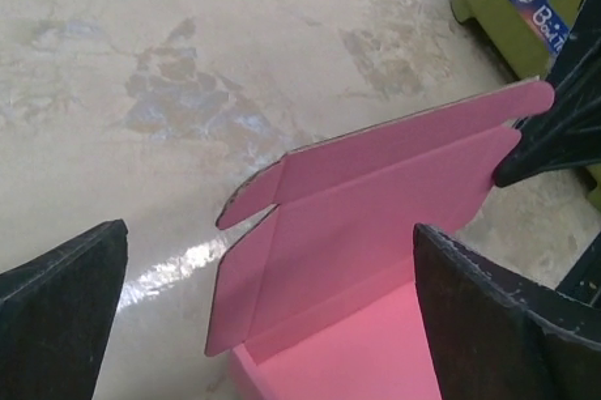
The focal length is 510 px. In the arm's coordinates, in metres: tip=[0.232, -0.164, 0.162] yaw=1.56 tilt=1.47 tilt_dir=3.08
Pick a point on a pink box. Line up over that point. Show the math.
Pink box: pixel (318, 324)
Where the gripper would land: (245, 255)
Offset right in the picture: about 0.062 m
Offset up in the picture: about 0.004 m
Picture right, in the arm's axes = (cos(yaw), sin(yaw)) = (cos(1.56), sin(1.56)) = (0.011, 1.000)
Picture up, in the arm's axes = (-sin(yaw), cos(yaw)) = (-1.000, 0.011)
Move = offset right * picture right + offset up * picture up = 0.062 * (0.011, 1.000) + 0.004 * (-1.000, 0.011) = (-0.003, 0.062) m
New position = tip + move = (0.232, -0.164) + (-0.003, 0.062) = (0.229, -0.102) m
Length of the move = sqrt((-0.003)^2 + 0.062^2) = 0.062 m
Lined up to begin with (within 0.02 m)? 0.062 >= 0.02, so no
